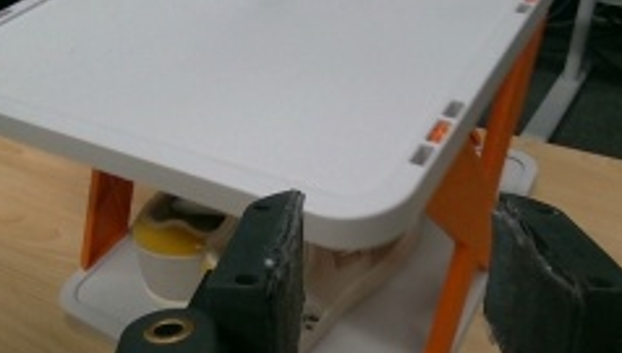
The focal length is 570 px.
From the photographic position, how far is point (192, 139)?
200 mm

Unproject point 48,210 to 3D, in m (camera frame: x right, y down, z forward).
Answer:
(-0.200, 0.027, 0.449)

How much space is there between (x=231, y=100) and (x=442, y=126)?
8.0cm

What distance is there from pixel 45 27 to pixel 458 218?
214mm

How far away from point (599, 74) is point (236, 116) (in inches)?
64.73

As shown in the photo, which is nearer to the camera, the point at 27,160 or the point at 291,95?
the point at 291,95

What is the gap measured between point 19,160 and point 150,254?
0.255 metres

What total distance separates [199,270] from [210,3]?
137mm

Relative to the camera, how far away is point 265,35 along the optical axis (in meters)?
0.256

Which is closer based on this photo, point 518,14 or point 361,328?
point 518,14

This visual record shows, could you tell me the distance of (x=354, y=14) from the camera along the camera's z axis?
26.1 cm

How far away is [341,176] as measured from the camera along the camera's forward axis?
174 millimetres

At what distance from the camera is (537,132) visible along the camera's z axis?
1.397m

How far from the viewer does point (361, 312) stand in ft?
1.068

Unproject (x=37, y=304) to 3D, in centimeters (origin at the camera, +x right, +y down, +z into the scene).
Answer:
(-17.7, 8.4, 37.6)

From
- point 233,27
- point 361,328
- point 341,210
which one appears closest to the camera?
point 341,210

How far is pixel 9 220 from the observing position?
44.5 centimetres

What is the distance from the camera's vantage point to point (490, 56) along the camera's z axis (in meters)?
0.213

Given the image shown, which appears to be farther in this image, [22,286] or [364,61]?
[22,286]

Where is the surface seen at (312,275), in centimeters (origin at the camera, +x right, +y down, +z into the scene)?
(0.1, 5.1, 28.6)

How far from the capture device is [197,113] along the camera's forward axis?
0.698 feet

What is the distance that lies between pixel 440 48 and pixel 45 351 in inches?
11.35

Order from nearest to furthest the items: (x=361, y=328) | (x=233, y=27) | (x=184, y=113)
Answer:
1. (x=184, y=113)
2. (x=233, y=27)
3. (x=361, y=328)
